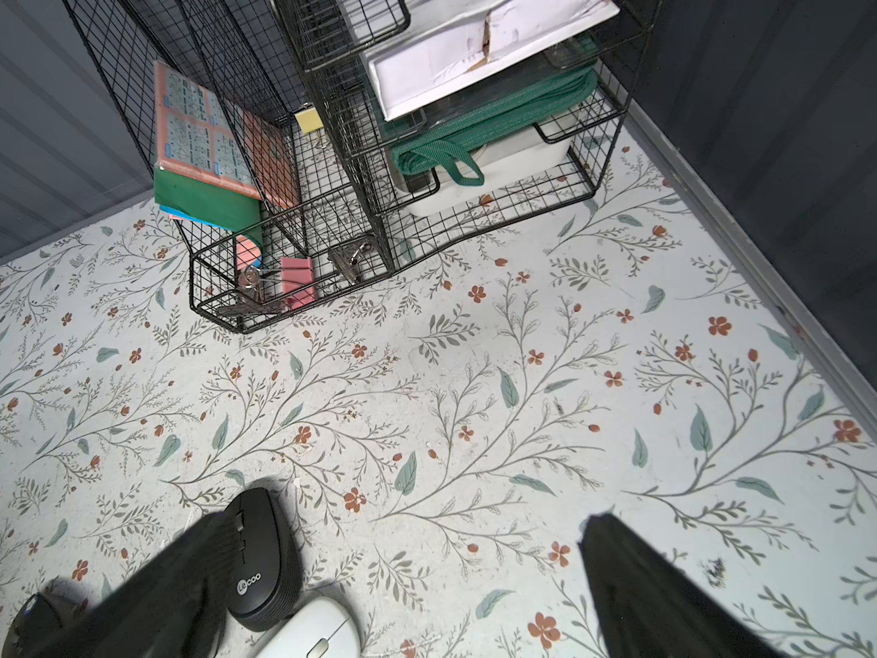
Operator: To make more packing room between the gripper and the white mouse at pixel x=320, y=634, which direction should the white mouse at pixel x=320, y=634 be pushed, as seen from the camera, left or right?
Robot: Left.
Operator: Panning which way, left or right, would be sensible if you want the black mouse at pixel x=262, y=595 centred in the shot?
Robot: Left.
